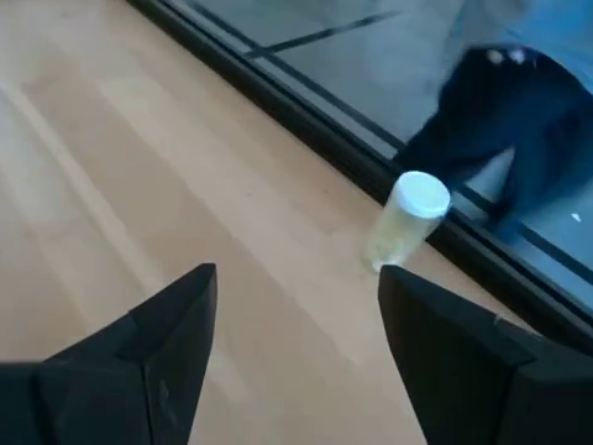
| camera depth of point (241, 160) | 28.8 cm |
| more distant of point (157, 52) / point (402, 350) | point (157, 52) |
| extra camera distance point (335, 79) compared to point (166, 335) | 168.9 cm |
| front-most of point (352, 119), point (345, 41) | point (352, 119) |
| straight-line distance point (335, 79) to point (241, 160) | 159.2 cm |
